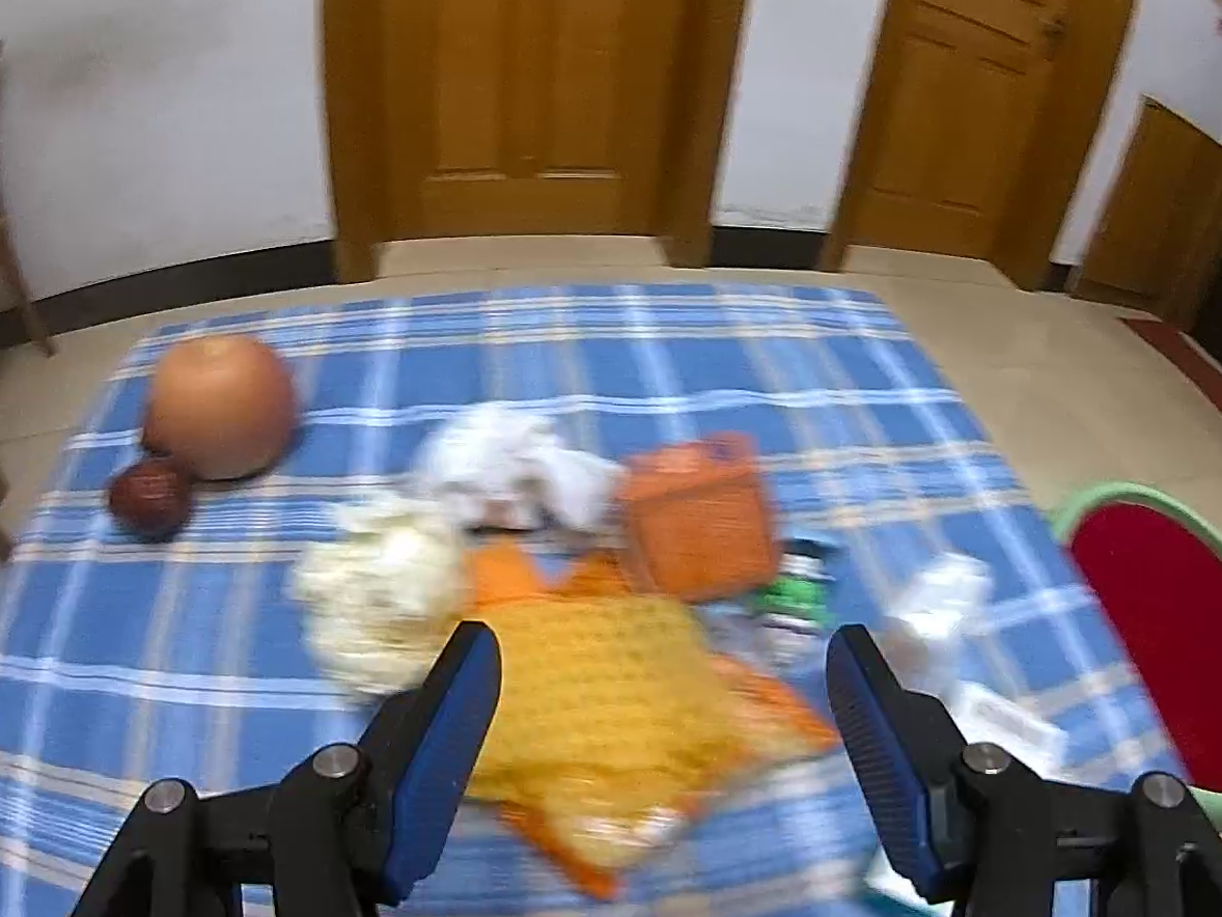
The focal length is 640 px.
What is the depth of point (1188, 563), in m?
0.35
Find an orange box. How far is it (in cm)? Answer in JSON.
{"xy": [702, 516], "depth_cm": 20.8}
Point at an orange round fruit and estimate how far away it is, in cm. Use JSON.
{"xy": [220, 405], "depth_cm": 22.4}
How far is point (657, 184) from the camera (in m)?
1.71
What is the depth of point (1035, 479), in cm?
122.9
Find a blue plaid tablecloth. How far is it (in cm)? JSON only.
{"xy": [192, 718], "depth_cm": 17.1}
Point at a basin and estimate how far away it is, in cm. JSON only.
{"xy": [1188, 645], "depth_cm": 36.2}
